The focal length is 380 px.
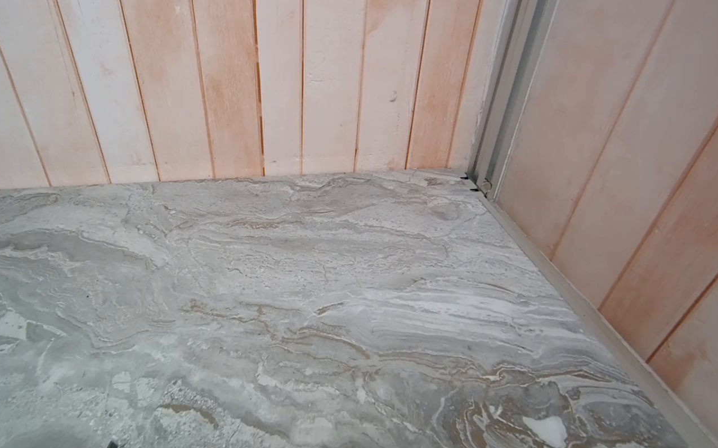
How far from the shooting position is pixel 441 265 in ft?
1.096

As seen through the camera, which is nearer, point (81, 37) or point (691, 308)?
point (691, 308)

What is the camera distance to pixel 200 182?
1.390 ft

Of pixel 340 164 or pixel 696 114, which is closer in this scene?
pixel 696 114

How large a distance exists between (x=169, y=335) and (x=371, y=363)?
141 millimetres

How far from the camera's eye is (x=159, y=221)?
1.163ft

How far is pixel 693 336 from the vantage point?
30.2 centimetres

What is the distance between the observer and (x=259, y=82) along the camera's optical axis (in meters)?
0.437

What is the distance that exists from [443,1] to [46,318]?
46.9cm

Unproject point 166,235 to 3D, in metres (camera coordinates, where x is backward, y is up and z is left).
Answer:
(-0.337, -0.010, 0.185)

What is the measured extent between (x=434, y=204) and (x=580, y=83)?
16.0 centimetres

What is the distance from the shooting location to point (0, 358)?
210 millimetres

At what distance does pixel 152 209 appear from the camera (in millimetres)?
371

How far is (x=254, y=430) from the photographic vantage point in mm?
197

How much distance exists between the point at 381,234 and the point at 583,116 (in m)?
0.209

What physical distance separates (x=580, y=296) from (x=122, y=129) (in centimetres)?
51.8

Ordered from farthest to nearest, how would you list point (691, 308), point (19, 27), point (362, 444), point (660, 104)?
1. point (19, 27)
2. point (660, 104)
3. point (691, 308)
4. point (362, 444)

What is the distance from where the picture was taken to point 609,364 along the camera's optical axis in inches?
10.47

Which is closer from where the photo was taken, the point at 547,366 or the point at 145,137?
the point at 547,366

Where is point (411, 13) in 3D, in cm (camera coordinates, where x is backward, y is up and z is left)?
(-44.0, 20.8, -5.0)

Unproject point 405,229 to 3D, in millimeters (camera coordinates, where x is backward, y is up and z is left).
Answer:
(-377, -6, -41)

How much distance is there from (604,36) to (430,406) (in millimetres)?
334

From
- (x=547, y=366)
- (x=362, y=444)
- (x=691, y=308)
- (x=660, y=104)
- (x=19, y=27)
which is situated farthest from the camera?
(x=19, y=27)
